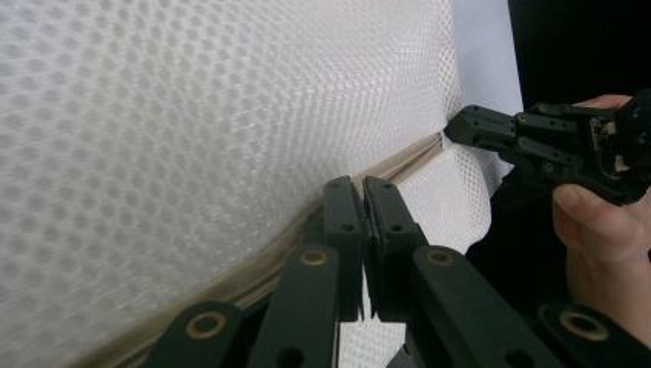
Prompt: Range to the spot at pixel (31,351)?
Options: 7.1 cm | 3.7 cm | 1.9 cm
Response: 7.1 cm

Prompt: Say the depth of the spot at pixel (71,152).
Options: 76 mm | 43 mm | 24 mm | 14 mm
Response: 76 mm

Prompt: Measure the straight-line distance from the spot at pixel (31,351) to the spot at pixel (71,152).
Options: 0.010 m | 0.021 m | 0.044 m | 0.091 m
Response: 0.044 m

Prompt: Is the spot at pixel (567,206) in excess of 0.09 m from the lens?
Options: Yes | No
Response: Yes

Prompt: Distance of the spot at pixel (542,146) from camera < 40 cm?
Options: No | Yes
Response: Yes

